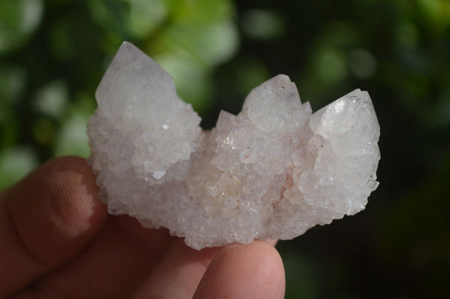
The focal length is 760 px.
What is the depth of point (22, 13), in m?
0.191
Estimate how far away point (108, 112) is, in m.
0.151
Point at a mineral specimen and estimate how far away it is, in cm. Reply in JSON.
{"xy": [227, 159], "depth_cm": 14.7}
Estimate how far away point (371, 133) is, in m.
0.144
